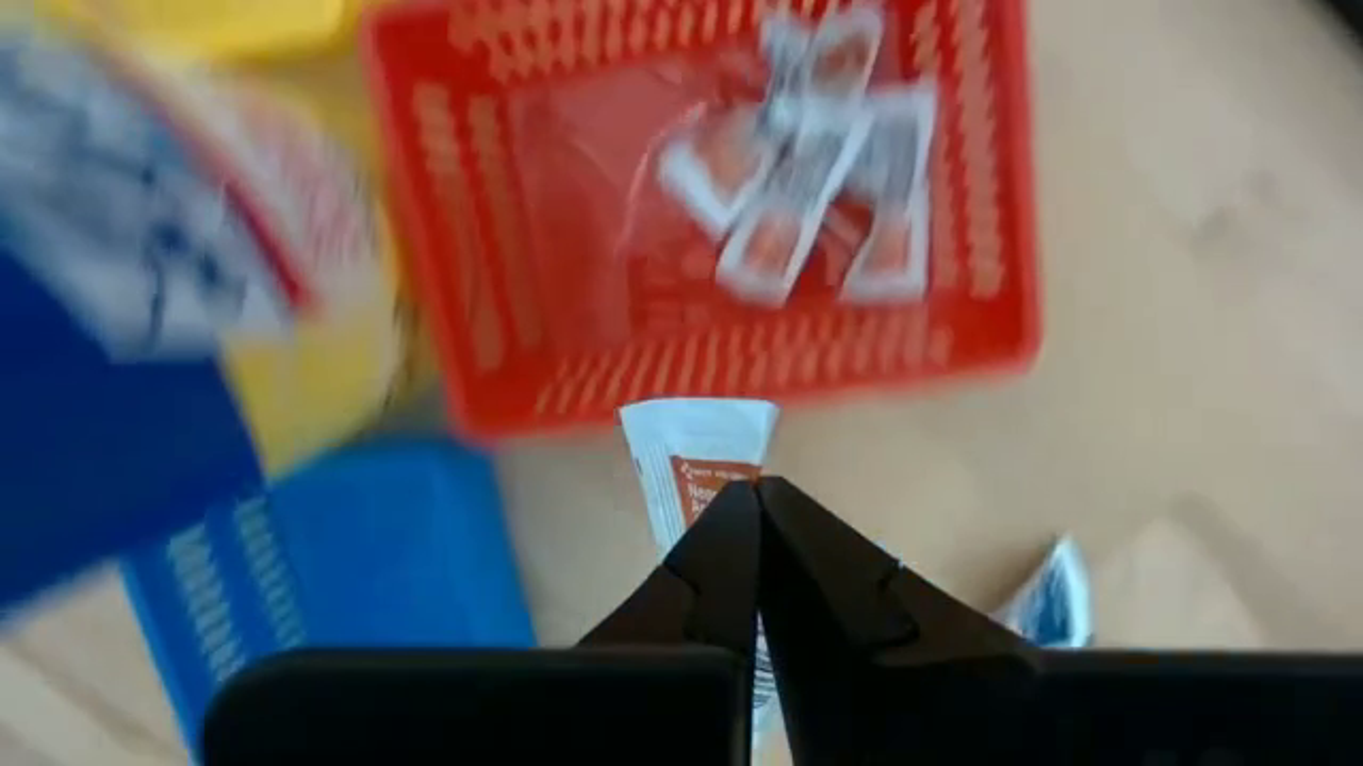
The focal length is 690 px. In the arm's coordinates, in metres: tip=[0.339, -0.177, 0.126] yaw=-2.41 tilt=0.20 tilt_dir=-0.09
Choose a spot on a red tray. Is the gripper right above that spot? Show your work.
Red tray: pixel (490, 237)
Spot straight below the gripper: (762, 400)
Offset right in the image ~ -0.082 m
Offset up in the image ~ 0.042 m
Image right, in the arm's axes = (cos(yaw), sin(yaw)) = (cos(-2.41), sin(-2.41)) = (-0.744, -0.668)
Image up, in the arm's axes = (-sin(yaw), cos(yaw)) = (0.668, -0.744)
Move = offset right * image right + offset up * image up = -0.082 * (-0.744, -0.668) + 0.042 * (0.668, -0.744) = (0.089, 0.024) m
New position = tip + move = (0.339, -0.177) + (0.089, 0.024) = (0.428, -0.153) m
Distance to move = sqrt(0.089**2 + 0.024**2) = 0.092 m
Lined up (within 0.02 m)? 0.092 >= 0.02, so no
